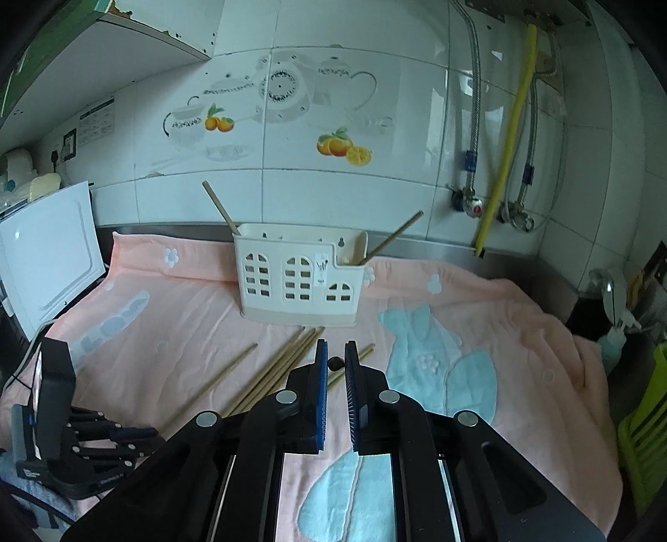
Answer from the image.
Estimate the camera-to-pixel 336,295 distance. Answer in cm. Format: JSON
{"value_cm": 38.5}
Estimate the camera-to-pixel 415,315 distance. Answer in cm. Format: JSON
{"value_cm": 45.5}
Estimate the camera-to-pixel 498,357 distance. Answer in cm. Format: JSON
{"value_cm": 34.8}
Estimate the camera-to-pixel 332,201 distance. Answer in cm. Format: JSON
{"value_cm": 46.6}
